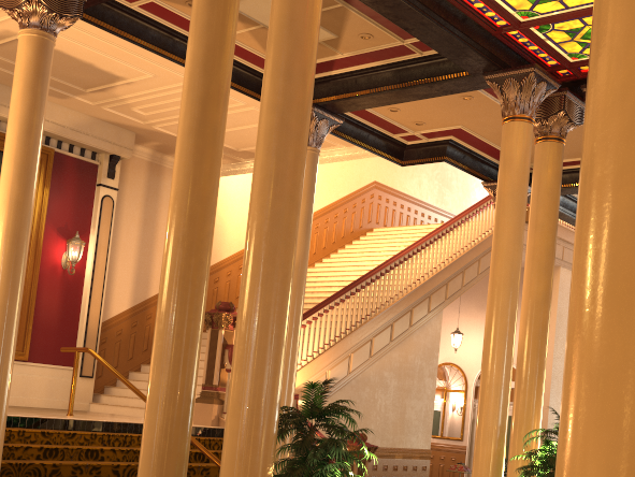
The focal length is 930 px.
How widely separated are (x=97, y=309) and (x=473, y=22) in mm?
8454

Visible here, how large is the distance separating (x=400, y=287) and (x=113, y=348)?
5190 millimetres

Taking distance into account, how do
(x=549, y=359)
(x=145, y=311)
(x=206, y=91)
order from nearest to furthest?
(x=206, y=91)
(x=145, y=311)
(x=549, y=359)

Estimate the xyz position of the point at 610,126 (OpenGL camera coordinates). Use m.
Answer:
(0.34, 0.13, -1.10)

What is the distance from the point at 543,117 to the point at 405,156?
4.05 metres

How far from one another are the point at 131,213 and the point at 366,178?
7.16 m

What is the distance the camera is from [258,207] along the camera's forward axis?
6.27 metres

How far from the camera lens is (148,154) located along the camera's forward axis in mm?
17257

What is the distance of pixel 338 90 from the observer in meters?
12.4

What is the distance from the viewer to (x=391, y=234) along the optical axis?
21.5 metres

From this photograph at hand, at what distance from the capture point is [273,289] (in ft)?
20.2

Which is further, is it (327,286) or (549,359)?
(549,359)

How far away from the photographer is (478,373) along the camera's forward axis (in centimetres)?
2248

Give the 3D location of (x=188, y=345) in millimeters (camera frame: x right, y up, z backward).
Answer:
(-906, -764, -6629)

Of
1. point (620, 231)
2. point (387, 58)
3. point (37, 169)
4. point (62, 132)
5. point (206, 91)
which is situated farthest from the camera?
point (62, 132)

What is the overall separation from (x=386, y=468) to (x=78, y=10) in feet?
32.0

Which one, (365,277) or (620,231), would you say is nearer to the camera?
(620,231)

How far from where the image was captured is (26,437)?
1008 centimetres

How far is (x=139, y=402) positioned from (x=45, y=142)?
4.49 metres

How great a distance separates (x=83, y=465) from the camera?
9939mm

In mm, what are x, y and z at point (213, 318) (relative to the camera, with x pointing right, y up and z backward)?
(-1444, -1131, -13114)

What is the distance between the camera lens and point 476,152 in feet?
49.3

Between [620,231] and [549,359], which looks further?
[549,359]
